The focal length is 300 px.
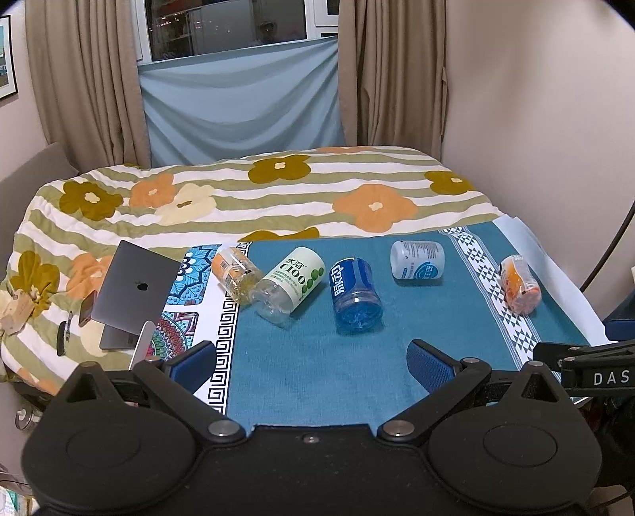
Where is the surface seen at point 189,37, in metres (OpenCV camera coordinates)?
(-0.638, -1.247, 1.067)

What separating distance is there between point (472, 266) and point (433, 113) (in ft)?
3.965

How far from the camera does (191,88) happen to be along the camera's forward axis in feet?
4.048

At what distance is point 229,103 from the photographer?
4.376 ft

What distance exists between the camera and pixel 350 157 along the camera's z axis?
1.201 m

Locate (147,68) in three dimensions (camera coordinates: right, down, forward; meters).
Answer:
(-0.861, -1.093, 1.088)

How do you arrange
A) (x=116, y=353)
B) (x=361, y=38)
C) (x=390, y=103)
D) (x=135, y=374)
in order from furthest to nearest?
(x=390, y=103), (x=361, y=38), (x=116, y=353), (x=135, y=374)

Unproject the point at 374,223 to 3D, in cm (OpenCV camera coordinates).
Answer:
(19.1, -16.3, 88.8)

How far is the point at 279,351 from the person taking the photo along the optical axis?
0.374 m

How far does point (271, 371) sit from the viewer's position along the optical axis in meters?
0.353

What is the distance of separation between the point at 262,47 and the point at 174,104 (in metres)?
0.557

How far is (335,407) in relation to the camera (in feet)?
1.030

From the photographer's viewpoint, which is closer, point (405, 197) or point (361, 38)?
point (405, 197)

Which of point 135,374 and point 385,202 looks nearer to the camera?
point 135,374

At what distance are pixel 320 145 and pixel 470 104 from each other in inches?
34.14

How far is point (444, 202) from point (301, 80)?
3.268ft

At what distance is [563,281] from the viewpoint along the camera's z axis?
1.148ft

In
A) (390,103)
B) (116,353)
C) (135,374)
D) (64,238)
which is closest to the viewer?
(135,374)

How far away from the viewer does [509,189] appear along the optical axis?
37.56 inches

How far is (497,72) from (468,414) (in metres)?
1.306

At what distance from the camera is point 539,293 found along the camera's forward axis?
348mm

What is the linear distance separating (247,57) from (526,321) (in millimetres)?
1580

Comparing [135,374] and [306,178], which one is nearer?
[135,374]
